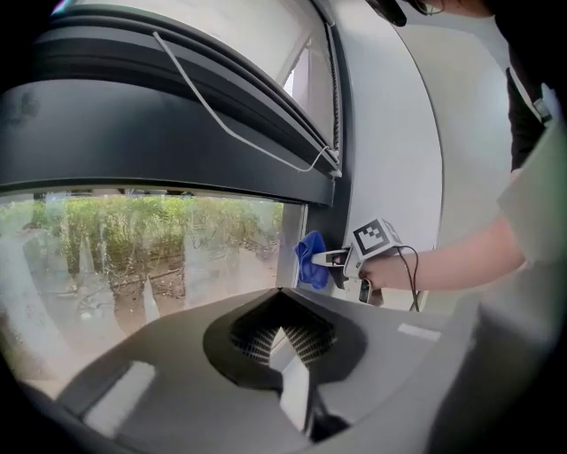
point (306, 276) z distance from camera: 0.33 m
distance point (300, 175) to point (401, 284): 0.26 m
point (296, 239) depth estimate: 0.43 m
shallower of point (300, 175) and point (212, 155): point (212, 155)
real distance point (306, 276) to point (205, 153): 0.33 m
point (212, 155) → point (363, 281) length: 0.29 m
